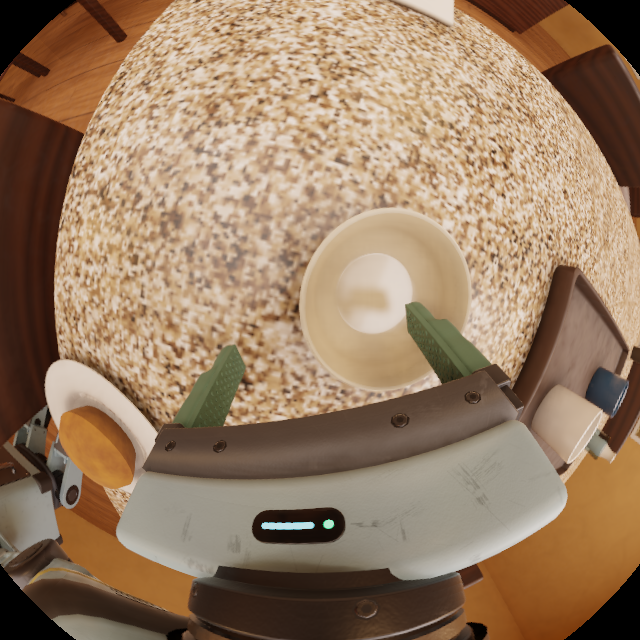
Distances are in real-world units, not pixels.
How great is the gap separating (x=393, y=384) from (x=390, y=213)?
10.3 centimetres

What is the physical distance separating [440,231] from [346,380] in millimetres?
105

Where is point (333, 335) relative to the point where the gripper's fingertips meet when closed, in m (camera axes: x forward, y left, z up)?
(0.012, -0.009, 0.001)

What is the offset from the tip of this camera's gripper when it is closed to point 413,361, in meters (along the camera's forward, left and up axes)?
(0.007, -0.065, -0.017)

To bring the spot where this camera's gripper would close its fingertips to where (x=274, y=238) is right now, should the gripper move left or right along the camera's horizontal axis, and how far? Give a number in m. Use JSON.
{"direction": "left", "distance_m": 0.031}

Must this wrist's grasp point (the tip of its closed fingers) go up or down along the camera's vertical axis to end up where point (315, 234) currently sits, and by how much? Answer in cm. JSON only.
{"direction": "up", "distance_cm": 7.0}

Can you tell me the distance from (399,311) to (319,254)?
3.33 inches

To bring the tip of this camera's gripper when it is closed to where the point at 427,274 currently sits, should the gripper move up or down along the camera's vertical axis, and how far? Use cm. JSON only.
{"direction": "up", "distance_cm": 4.4}

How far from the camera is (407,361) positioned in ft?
0.529

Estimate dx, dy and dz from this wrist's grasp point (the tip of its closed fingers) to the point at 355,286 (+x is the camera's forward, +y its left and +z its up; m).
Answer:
(0.013, -0.024, 0.035)

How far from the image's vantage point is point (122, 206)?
0.133 meters

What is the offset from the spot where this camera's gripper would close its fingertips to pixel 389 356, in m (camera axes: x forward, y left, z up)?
(0.017, -0.050, -0.015)

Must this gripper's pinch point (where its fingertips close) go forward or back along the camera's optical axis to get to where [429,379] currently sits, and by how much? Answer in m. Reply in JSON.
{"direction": "forward", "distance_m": 0.051}

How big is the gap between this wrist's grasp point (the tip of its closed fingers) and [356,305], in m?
0.037

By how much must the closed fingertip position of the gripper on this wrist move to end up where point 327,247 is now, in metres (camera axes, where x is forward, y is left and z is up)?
(-0.029, -0.003, 0.050)

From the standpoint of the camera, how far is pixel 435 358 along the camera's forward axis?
0.104 meters

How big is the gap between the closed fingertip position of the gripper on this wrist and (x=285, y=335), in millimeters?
36

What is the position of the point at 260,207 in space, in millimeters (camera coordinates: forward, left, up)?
(150, 41, 77)

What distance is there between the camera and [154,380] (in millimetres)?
175

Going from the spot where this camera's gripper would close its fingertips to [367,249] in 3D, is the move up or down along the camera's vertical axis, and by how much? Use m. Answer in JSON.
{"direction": "up", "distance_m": 0.059}
